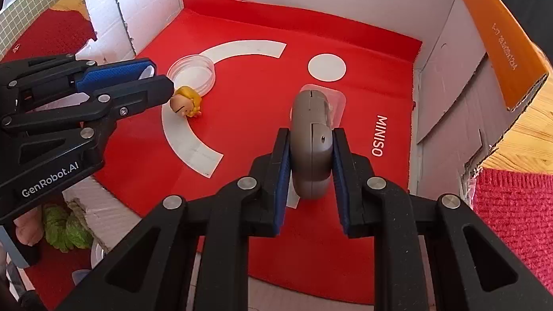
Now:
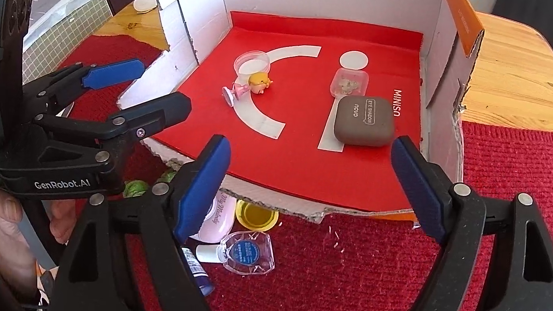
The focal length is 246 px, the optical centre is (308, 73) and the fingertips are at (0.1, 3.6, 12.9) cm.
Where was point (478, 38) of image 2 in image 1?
[536, 86]
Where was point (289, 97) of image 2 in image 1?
[236, 113]
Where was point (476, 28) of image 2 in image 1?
[534, 67]
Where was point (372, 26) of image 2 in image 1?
[357, 23]
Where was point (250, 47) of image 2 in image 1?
[199, 37]
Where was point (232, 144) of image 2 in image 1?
[150, 177]
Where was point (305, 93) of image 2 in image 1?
[257, 109]
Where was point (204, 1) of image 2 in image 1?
out of view
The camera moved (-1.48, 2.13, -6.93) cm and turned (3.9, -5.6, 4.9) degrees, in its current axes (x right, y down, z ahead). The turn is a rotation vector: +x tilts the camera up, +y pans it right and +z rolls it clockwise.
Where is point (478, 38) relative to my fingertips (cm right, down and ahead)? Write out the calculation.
Same point in image 1: (536, 86)
Lens distortion: too large to triangulate
Depth ≈ 12.0 cm
Right of the camera ≈ 10.1 cm
Down from the camera ≈ -2.1 cm
From the fingertips = (right, down, depth) - fingertips = (10.1, -2.1, 12.0) - (0.1, 3.6, 12.9) = (10.0, -5.7, -0.9) cm
Is that point where the fingertips would close? no
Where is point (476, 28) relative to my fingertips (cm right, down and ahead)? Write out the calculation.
Same point in image 1: (534, 67)
Lens distortion: too large to triangulate
Depth ≈ 12.2 cm
Right of the camera ≈ 10.1 cm
Down from the camera ≈ -2.7 cm
From the fingertips = (right, down, depth) - fingertips = (10.1, -2.7, 12.2) - (0.1, 3.6, 12.9) = (10.0, -6.3, -0.7) cm
Is that point where the fingertips would close? no
